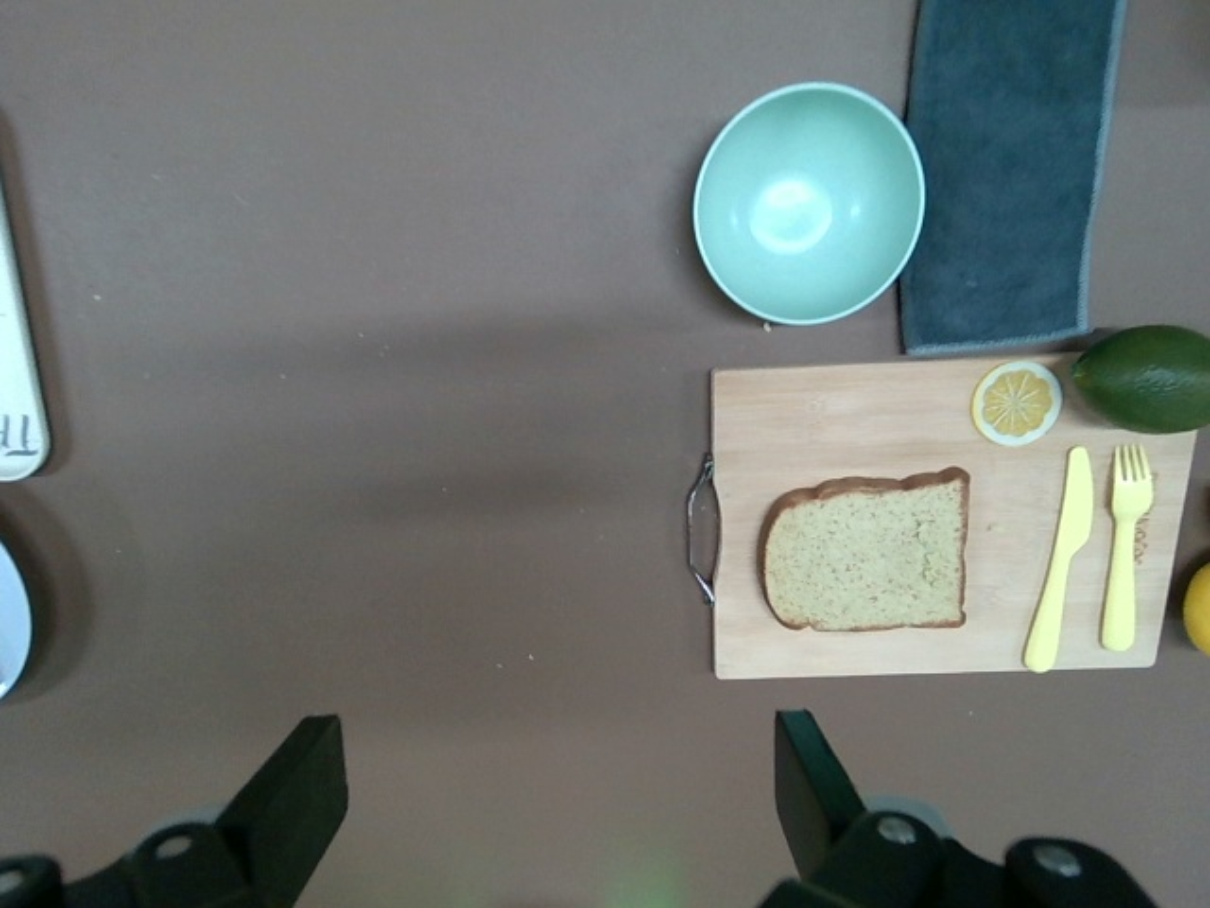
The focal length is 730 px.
Moving sideways at a steady speed, the cutting board near x=791, y=426 would exit the picture slowest by heading which way, right or left?
left

Is the horizontal gap from the cutting board near x=791, y=426 to the left edge bigger than half the image width?
yes

